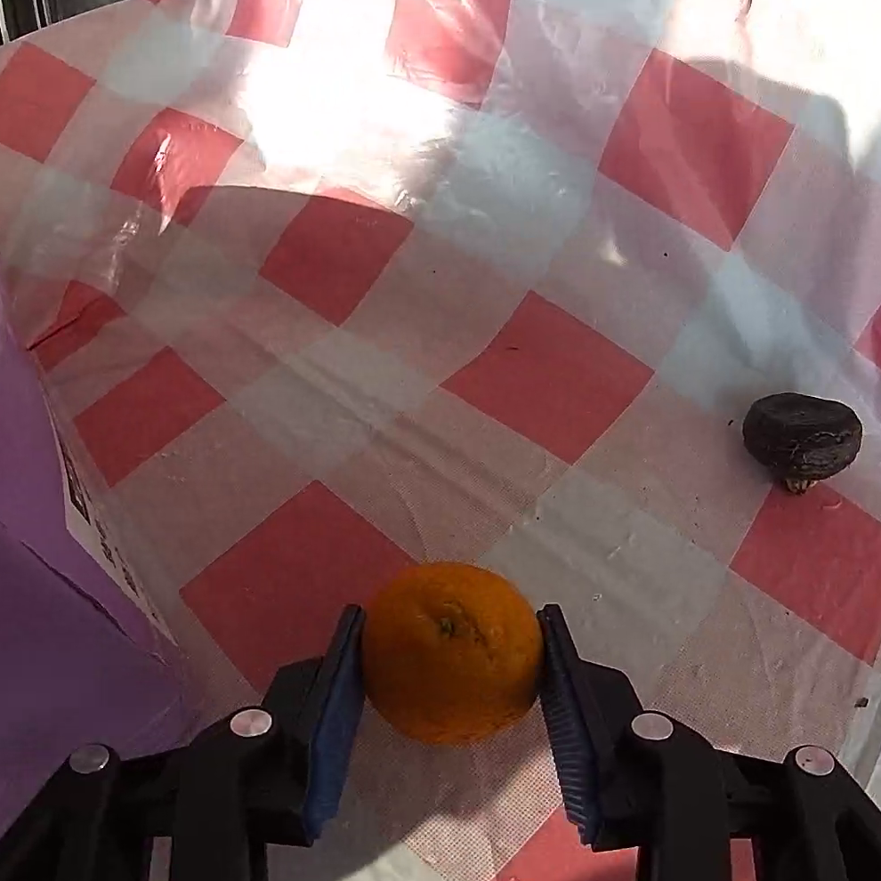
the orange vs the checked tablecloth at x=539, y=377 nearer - The orange
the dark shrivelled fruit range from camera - 142 mm
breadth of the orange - 35 mm
